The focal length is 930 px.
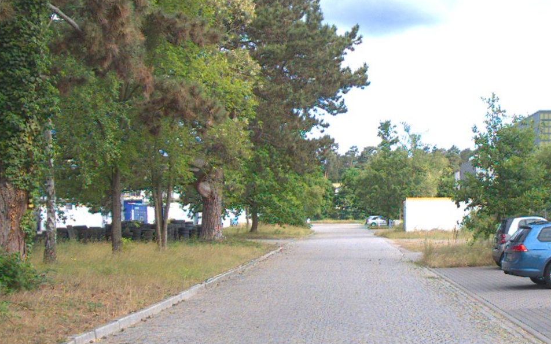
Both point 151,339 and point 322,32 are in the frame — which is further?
point 322,32

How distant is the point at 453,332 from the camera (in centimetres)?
1302

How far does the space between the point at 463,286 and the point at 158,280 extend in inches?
291

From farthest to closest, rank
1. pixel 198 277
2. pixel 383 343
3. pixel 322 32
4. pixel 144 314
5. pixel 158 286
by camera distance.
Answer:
1. pixel 322 32
2. pixel 198 277
3. pixel 158 286
4. pixel 144 314
5. pixel 383 343

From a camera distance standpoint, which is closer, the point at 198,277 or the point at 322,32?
the point at 198,277

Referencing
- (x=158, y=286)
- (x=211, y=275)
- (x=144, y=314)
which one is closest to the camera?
(x=144, y=314)

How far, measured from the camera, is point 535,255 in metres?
20.7

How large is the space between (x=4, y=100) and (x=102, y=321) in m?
4.18

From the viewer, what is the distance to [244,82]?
34.1 m

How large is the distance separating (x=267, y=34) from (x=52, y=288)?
2287 centimetres

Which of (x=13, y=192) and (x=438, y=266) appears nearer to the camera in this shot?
(x=13, y=192)

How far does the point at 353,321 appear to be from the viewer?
14.2 metres

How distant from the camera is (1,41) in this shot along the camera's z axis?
16.0m

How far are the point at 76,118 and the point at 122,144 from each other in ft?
13.6

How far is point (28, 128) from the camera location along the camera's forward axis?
15912mm

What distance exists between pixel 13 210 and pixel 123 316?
273 centimetres

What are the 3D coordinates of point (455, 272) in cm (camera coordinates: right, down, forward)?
(555, 294, 2838)

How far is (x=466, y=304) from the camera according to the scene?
1754cm

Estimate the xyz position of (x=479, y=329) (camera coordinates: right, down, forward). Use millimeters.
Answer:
(2953, 2174, 13280)

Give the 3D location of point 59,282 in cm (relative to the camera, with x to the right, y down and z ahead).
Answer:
(-413, 203, 1838)

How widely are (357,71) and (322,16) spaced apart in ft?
33.2

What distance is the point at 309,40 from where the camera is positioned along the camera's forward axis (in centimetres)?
3582

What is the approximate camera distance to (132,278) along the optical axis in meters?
19.8
